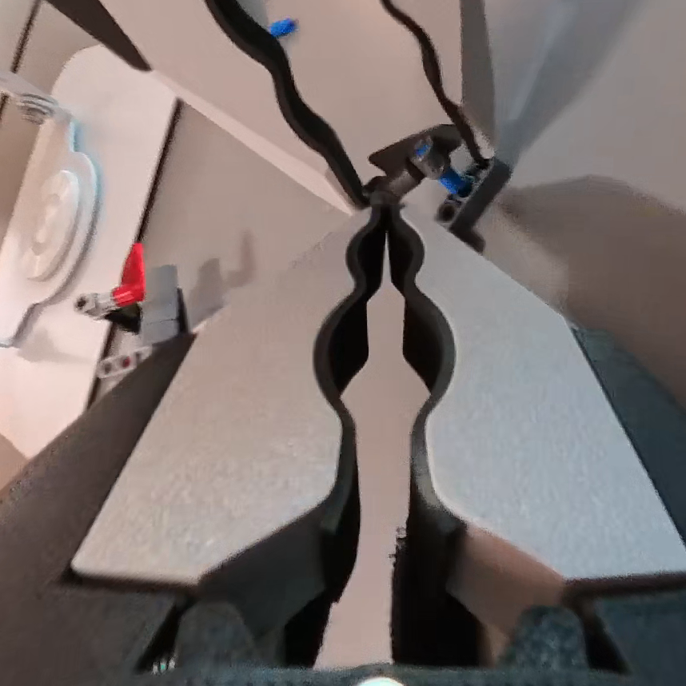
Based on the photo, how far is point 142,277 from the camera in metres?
0.224

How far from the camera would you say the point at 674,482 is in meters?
0.072

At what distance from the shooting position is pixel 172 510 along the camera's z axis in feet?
0.241

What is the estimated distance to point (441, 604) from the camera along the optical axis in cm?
15.8

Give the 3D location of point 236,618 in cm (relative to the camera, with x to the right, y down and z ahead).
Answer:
(-0.9, 2.5, 6.3)

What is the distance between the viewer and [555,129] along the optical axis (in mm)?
157

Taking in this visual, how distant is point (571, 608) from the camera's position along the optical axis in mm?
64

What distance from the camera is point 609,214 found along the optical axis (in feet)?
0.472

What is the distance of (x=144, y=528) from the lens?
72 mm

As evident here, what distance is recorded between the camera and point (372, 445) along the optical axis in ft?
0.604
